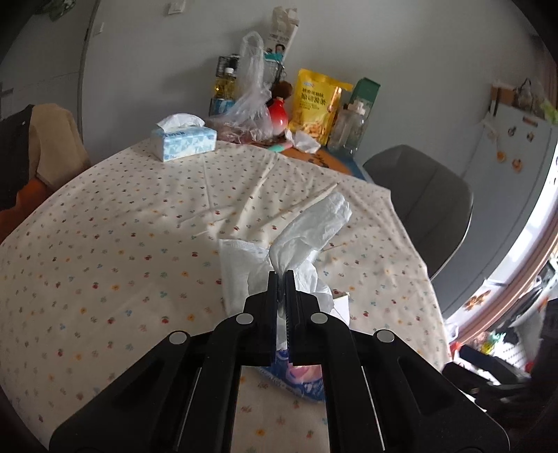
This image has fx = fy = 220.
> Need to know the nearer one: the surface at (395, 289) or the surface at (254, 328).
The surface at (254, 328).
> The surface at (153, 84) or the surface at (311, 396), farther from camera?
The surface at (153, 84).
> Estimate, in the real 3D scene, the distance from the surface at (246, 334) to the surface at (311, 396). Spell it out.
Twelve centimetres.
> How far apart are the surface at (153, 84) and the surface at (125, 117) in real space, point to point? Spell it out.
Thirty-one centimetres.
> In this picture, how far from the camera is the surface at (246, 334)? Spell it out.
Seven centimetres.
